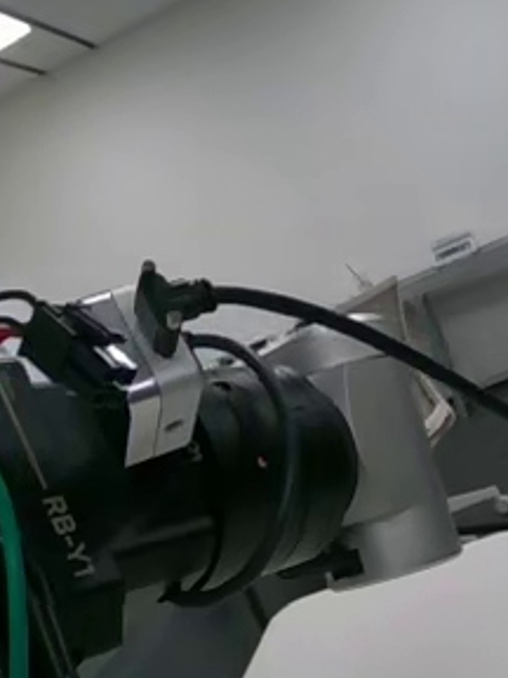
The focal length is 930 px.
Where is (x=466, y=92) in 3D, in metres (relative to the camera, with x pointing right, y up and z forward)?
(1.069, 1.231, 4.657)

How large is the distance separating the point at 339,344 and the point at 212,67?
4784 millimetres

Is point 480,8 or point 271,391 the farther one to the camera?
point 480,8

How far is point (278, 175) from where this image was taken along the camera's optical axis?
16.131 ft

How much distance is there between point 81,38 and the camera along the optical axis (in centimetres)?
495.0

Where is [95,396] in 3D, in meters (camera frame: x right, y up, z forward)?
(-0.046, -0.017, 0.269)

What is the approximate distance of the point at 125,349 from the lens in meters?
0.263

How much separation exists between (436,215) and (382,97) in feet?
2.159

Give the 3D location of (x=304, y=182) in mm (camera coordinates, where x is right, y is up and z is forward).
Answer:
(268, 817, 4891)

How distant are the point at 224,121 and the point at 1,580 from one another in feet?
15.857

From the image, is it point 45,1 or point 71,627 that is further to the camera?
point 45,1

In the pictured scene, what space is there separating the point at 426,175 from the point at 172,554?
4623 mm

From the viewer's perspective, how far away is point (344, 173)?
4.837 meters

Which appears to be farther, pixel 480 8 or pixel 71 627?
pixel 480 8

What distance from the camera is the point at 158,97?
504.9cm

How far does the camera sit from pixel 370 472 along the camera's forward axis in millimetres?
387

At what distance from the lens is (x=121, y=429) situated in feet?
0.947

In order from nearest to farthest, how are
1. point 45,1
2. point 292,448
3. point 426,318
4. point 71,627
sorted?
point 71,627 < point 292,448 < point 45,1 < point 426,318

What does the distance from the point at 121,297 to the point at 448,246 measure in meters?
4.648

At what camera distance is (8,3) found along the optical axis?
4182 millimetres

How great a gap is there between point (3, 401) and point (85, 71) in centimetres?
512.6

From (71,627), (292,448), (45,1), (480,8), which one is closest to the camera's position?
(71,627)

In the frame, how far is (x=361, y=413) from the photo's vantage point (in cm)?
39.0
